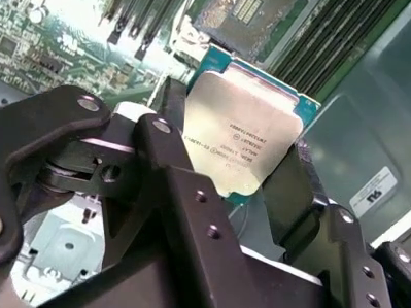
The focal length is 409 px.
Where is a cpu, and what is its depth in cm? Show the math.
Location: (244, 133)
Endpoints: (185, 99), (283, 157)
Size in the image = sqrt((283 - 185)^2 + (157 - 99)^2) = 114 px
Real size ≈ 4.2 cm
Depth = focal length * real size / size in the image = 409 * 4.2 / 114 = 15.1 cm
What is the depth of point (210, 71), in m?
0.134
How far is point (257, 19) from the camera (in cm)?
27.9
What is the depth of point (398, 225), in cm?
18.6
